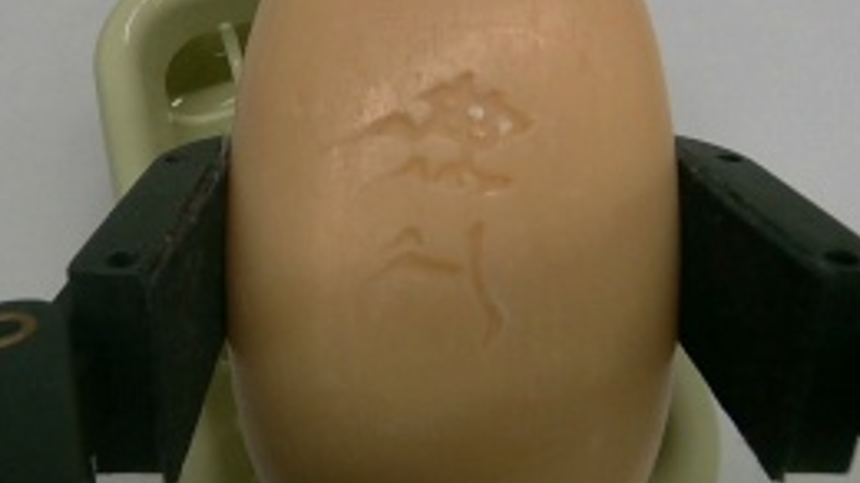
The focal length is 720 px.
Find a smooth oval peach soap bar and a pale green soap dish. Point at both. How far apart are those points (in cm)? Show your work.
Smooth oval peach soap bar: pixel (451, 272), depth ≈ 7.5 cm
Pale green soap dish: pixel (173, 34), depth ≈ 14.0 cm
Difference across the image ≈ 5.8 cm
Depth difference = 14.0 − 7.5 = 6.5 cm
Total distance = √(difference across the image² + depth difference²) = √(5.8² + 6.5²) = 8.7 cm
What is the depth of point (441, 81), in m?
0.08
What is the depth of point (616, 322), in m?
0.08
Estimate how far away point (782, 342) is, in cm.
7.1
